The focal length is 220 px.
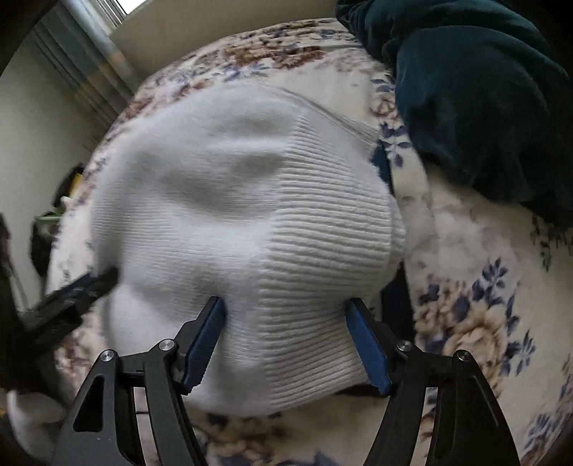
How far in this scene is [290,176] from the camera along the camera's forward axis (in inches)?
3.84

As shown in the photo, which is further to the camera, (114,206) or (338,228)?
(114,206)

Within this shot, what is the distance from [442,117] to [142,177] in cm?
27.5

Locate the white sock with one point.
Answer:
(243, 222)

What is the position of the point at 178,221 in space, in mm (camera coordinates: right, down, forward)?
(-58, -10, 109)

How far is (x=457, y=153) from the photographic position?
0.512ft

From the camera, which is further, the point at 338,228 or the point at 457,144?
the point at 457,144

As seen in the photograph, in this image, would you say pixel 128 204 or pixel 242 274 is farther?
pixel 128 204

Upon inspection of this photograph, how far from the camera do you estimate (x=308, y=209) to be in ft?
0.298

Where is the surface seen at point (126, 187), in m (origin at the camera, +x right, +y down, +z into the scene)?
(-0.111, -0.037, 0.121)

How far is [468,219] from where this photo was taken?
14.1 cm

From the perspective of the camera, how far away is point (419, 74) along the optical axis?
0.163m

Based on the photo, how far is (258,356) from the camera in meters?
0.085

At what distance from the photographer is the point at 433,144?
6.71 inches

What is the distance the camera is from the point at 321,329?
0.305 ft

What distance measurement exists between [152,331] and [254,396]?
68 mm

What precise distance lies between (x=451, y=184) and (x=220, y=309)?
21.1 centimetres

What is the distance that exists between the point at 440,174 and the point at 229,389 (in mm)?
233
